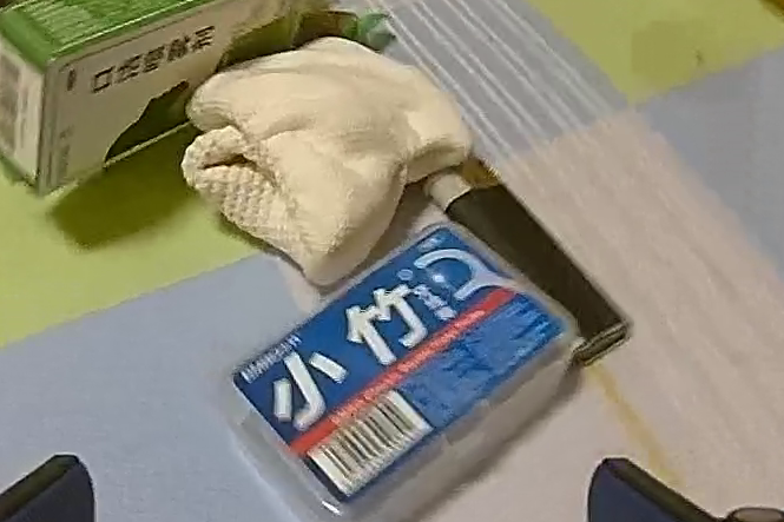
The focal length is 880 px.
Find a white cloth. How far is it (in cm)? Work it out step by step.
Pixel: (309, 147)
Edge pixels: (241, 65), (393, 213)
Span in pixels = √((393 − 241)² + (213 − 65)²) = 212 px
True span ≈ 6.5 cm
Distance from the camera = focal length × true span / span in pixels = 880 × 6.5 / 212 = 27.0 cm
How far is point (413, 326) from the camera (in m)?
0.228
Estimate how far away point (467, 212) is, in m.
0.280
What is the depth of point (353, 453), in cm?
20.9
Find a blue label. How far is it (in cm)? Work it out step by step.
Pixel: (395, 361)
Edge pixels: (286, 446), (507, 270)
Span in pixels = √((507 − 286)² + (446 − 270)²) = 283 px
True span ≈ 7.6 cm
Distance from the camera = focal length × true span / span in pixels = 880 × 7.6 / 283 = 23.6 cm
